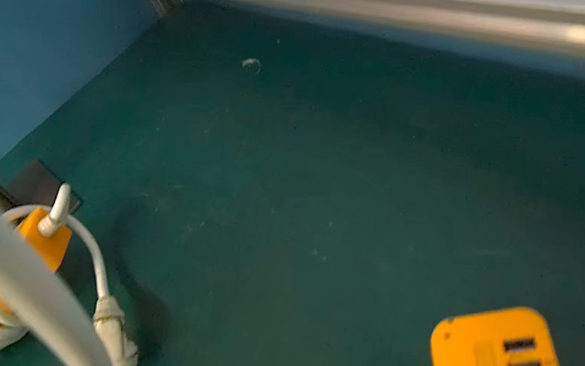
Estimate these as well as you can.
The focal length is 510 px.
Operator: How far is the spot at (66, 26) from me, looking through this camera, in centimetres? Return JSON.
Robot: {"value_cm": 69.2}
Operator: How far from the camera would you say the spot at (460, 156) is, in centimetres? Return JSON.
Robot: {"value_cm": 34.1}
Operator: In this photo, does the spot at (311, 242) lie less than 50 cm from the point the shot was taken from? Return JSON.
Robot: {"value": true}
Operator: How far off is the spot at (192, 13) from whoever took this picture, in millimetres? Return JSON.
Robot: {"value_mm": 710}
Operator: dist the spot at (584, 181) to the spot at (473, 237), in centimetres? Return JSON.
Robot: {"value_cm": 6.8}
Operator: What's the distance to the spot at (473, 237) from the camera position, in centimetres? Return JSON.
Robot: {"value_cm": 30.0}
